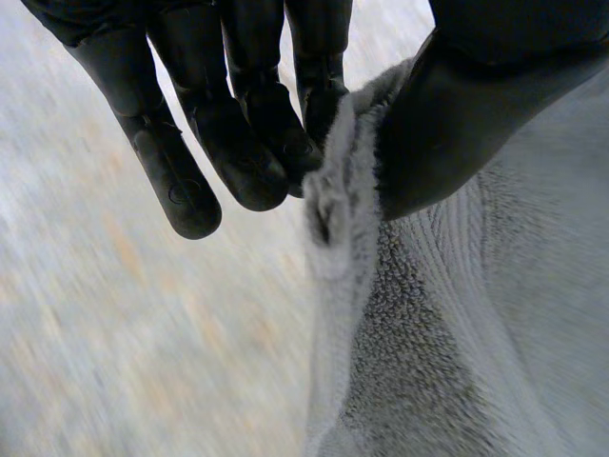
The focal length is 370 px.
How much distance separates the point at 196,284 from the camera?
0.497 m

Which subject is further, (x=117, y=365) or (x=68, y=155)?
(x=68, y=155)

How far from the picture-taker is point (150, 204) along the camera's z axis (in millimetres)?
524

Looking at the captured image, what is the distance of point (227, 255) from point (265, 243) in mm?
55

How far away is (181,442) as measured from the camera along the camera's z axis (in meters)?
0.439

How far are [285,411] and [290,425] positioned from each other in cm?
1.6

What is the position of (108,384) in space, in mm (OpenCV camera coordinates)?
(-240, 185, 450)

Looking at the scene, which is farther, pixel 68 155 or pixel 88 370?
pixel 68 155

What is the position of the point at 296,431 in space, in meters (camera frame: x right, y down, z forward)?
(-0.011, 0.245, 0.454)

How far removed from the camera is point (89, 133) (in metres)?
0.549

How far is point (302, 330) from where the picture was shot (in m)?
0.491

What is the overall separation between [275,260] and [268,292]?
46mm

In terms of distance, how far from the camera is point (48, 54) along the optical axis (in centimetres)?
58.3

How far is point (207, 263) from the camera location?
0.507 m

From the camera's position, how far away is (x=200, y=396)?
45.6 cm

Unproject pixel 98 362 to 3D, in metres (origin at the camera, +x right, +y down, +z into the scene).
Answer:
(-0.255, 0.161, 0.457)

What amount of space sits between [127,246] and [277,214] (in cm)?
20.7

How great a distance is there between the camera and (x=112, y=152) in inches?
21.39

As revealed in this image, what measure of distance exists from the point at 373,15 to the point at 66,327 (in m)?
0.701

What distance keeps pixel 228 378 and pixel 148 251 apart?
0.198m
